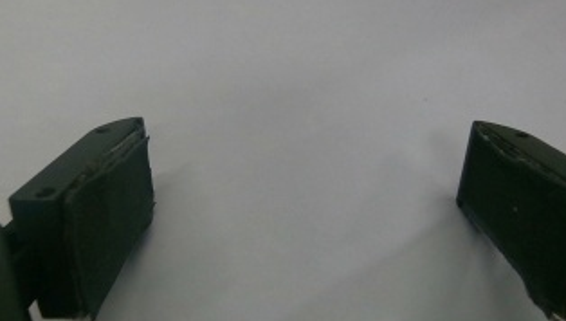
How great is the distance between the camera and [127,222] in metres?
0.079

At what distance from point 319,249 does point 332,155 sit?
0.028 m

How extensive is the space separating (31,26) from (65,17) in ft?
0.040

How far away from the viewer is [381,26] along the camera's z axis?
5.69 inches

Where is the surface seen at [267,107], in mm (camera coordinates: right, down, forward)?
(-5, -17, 122)

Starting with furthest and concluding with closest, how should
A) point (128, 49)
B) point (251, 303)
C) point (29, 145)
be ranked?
point (128, 49), point (29, 145), point (251, 303)

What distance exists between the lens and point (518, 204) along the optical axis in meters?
0.074

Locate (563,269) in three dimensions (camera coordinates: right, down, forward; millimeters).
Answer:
(46, 18, 64)

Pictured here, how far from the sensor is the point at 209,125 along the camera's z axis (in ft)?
0.388

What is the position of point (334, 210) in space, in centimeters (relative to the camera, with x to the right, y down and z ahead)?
(1.4, 1.3, 10.4)

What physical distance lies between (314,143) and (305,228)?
1.06 inches

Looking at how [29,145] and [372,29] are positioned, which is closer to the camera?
[29,145]

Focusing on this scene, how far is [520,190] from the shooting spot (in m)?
0.073

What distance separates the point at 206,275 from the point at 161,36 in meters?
0.088

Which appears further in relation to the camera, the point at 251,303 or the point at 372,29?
the point at 372,29

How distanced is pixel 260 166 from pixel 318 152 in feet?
0.057

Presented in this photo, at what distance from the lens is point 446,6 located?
0.499ft

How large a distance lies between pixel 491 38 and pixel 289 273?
0.114m

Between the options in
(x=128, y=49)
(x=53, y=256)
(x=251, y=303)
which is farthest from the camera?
(x=128, y=49)

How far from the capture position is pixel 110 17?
144mm

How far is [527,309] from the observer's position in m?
0.092

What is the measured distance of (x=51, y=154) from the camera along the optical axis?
0.111m

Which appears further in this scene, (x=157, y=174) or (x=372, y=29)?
(x=372, y=29)
